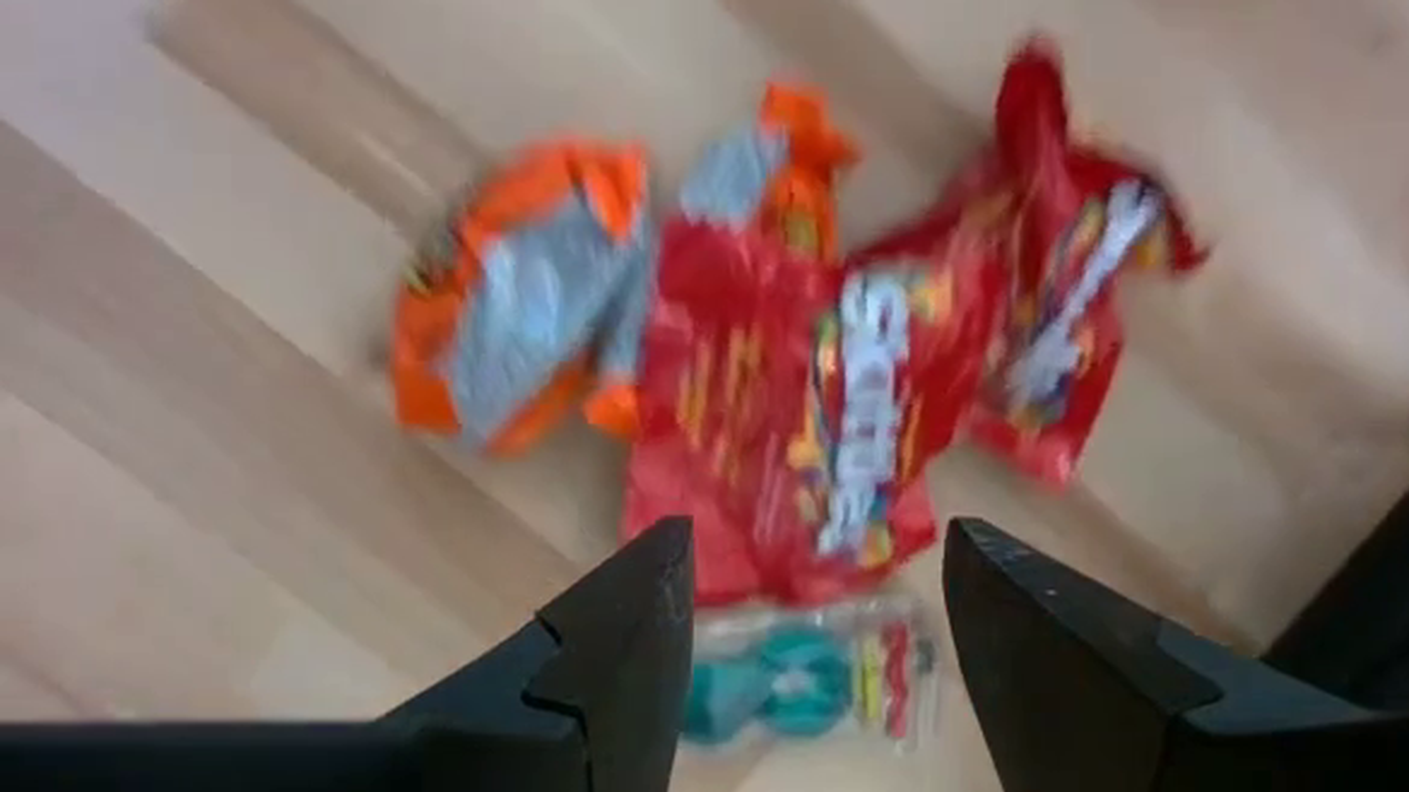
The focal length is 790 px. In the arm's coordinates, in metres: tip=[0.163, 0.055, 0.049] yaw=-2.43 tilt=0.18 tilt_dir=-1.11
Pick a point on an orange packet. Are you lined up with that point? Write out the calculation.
Orange packet: at (519, 290)
Where the gripper would land: (808, 473)
Error right in the picture: about -0.057 m
Error up in the picture: about 0.037 m
Picture right, in the arm's axes = (cos(yaw), sin(yaw)) = (cos(-2.43), sin(-2.43)) = (-0.757, -0.653)
Picture up, in the arm's axes = (-sin(yaw), cos(yaw)) = (0.653, -0.757)
Move = error right * picture right + error up * picture up = -0.057 * (-0.757, -0.653) + 0.037 * (0.653, -0.757) = (0.067, 0.009) m
Goal = tip + move = (0.163, 0.055) + (0.067, 0.009) = (0.230, 0.064) m
Length of the move = sqrt(0.067^2 + 0.009^2) = 0.068 m
Lined up (within 0.02 m)? 0.068 >= 0.02, so no
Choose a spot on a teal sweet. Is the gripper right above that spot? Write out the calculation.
Teal sweet: at (796, 687)
Where the gripper would land: (808, 473)
Error right in the picture: about -0.001 m
Error up in the picture: about -0.052 m
Picture right, in the arm's axes = (cos(yaw), sin(yaw)) = (cos(-2.43), sin(-2.43)) = (-0.757, -0.653)
Picture up, in the arm's axes = (-sin(yaw), cos(yaw)) = (0.653, -0.757)
Move = error right * picture right + error up * picture up = -0.001 * (-0.757, -0.653) + (-0.052) * (0.653, -0.757) = (-0.033, 0.040) m
Goal = tip + move = (0.163, 0.055) + (-0.033, 0.040) = (0.130, 0.095) m
Length of the move = sqrt((-0.033)^2 + 0.040^2) = 0.052 m
Lined up (within 0.02 m)? 0.052 >= 0.02, so no
